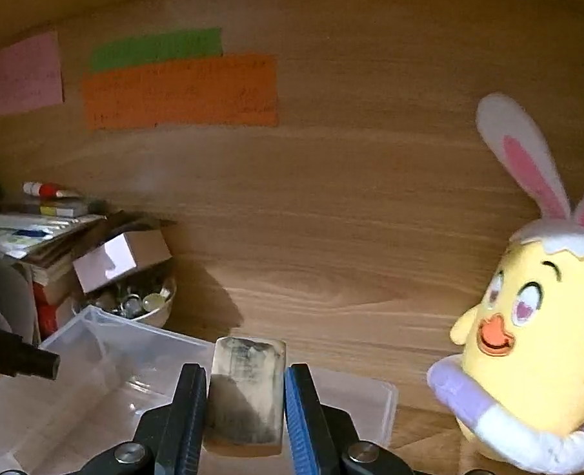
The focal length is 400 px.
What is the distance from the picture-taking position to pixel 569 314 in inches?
7.91

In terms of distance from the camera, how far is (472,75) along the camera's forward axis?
0.931ft

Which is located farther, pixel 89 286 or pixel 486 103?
pixel 89 286

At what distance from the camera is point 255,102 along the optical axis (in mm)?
336

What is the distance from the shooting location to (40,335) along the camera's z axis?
347 millimetres

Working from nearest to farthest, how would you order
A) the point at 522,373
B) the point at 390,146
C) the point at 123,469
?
the point at 123,469 → the point at 522,373 → the point at 390,146

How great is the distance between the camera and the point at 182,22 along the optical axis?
12.51 inches

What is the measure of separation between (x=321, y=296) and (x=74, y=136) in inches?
12.55

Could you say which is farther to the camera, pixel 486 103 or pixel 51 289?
pixel 51 289

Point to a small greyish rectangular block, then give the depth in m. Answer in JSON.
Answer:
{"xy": [246, 400], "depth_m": 0.111}

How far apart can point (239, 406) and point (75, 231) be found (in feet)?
0.999

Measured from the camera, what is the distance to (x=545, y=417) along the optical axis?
0.638 feet

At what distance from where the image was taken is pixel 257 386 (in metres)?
0.115

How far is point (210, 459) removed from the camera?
260 millimetres

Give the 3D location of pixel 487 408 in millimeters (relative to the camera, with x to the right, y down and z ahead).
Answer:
(127, 102, 213)

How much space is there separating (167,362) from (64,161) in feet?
0.885

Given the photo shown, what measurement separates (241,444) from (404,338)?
0.316 metres

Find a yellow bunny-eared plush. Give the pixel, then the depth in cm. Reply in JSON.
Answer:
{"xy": [552, 342], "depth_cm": 20.4}

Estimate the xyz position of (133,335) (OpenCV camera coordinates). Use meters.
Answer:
(-0.127, 0.078, 0.296)
